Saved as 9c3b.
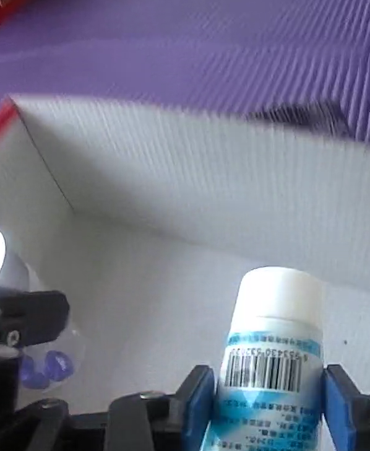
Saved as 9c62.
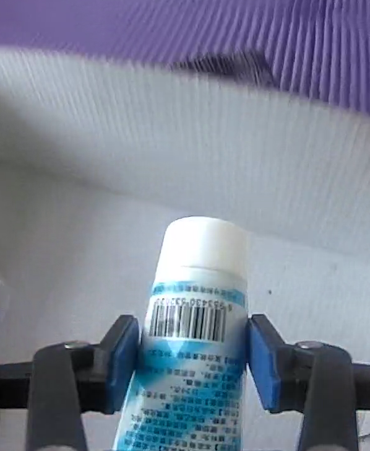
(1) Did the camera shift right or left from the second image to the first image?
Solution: Left
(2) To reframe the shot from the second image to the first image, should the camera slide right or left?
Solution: Left
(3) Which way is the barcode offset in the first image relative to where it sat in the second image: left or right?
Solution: Right
